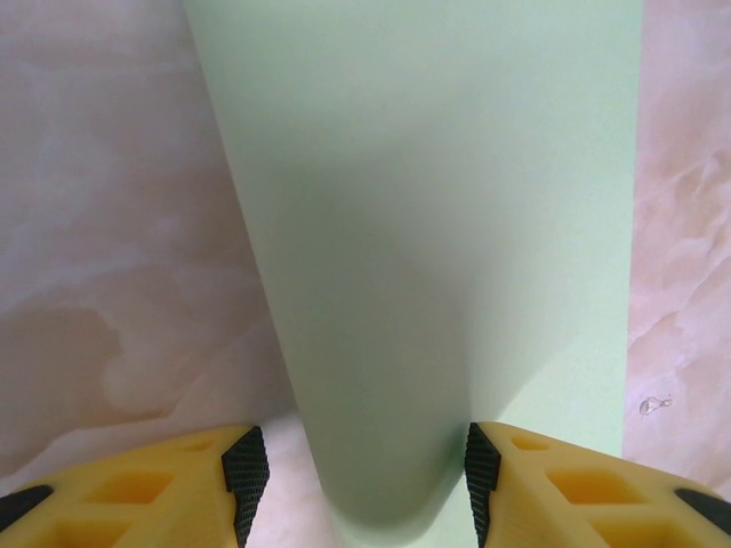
(1) To aim at the thin pale mint-green paper sheet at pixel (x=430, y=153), where should the TCP go, across and up or down (centimetres)? Number only. Positive means right and up.
Solution: (+1.3, +5.6)
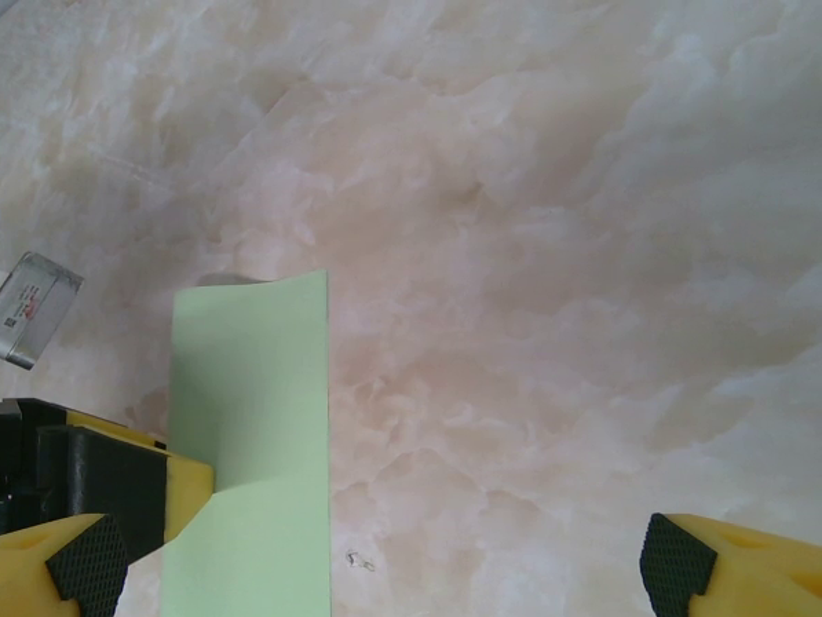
(2) To aim at the thin pale mint-green paper sheet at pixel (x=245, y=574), where should the TCP go, across and up or down (centimetres)? Number only. Count right and up as positive.
Solution: (-6.3, -13.5)
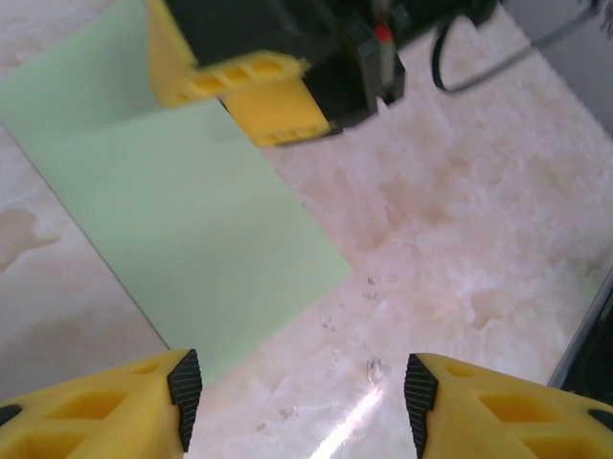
(3) To aim at the thin pale mint-green paper sheet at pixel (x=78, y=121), where should the TCP go, across and up or down (centimetres)? Number only. Positive means right and up.
Solution: (-12.7, +3.6)
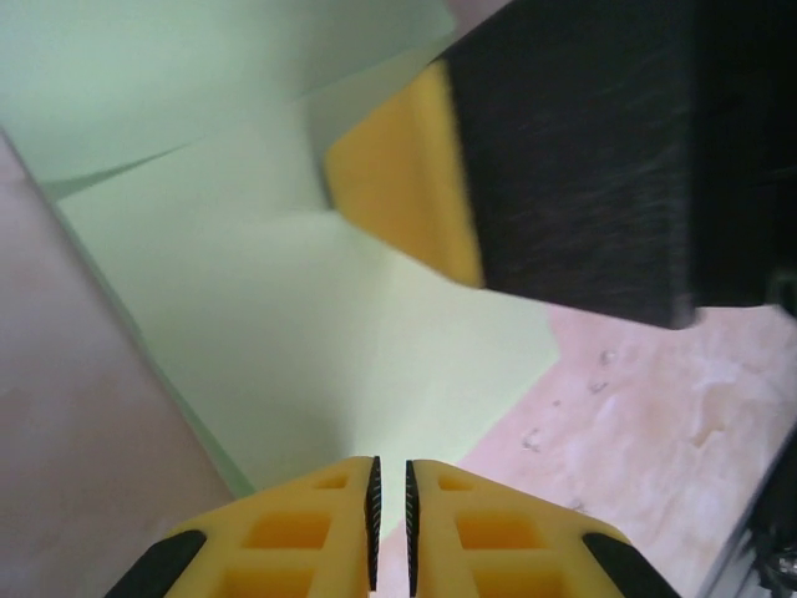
(4) To aim at the paper at pixel (x=112, y=84), where should the TCP go, across and up or down (centimetres)? Number only. Use signs: + is right and up.
Solution: (-4.7, +6.9)
